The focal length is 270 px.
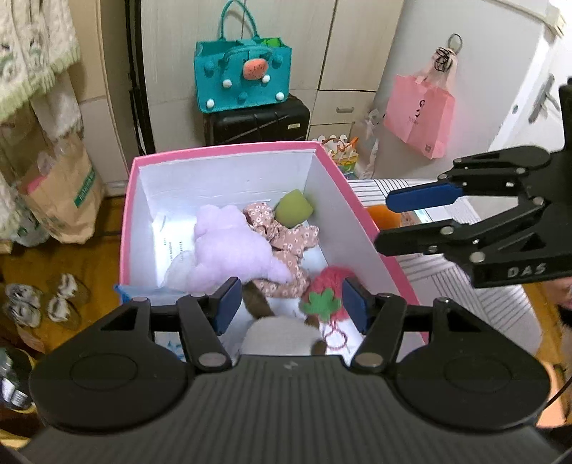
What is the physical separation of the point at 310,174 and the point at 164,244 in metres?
0.193

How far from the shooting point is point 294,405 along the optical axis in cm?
4.3

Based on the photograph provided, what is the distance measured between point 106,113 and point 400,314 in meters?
1.162

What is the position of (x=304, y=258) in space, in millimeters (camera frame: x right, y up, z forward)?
(19, -46, 313)

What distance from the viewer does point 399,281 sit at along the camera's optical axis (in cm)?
19.6

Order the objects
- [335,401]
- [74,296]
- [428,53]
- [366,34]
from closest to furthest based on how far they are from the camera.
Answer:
[335,401] < [74,296] < [428,53] < [366,34]

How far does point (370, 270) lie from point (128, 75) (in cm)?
121.9

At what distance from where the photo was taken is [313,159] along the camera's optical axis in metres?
0.300

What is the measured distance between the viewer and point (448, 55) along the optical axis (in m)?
0.699

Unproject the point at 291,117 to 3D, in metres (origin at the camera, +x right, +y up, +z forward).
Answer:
(0.008, 0.346, 0.851)

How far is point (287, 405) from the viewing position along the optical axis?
0.140 feet

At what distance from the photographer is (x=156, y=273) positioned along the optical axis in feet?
0.854

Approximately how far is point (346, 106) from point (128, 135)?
1.034 metres

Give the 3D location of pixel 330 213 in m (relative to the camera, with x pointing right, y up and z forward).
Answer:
(0.045, 0.007, 0.288)

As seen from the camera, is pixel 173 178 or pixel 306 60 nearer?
pixel 173 178

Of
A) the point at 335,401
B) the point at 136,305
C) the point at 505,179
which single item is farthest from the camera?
the point at 505,179

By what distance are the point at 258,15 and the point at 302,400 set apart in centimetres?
99.6

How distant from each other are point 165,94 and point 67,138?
1.385 feet

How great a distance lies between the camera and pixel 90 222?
31.23 inches

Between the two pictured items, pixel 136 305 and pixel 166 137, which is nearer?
pixel 136 305

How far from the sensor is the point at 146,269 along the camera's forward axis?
0.713 feet

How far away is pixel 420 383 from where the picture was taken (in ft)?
0.150

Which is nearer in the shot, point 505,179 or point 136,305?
point 136,305
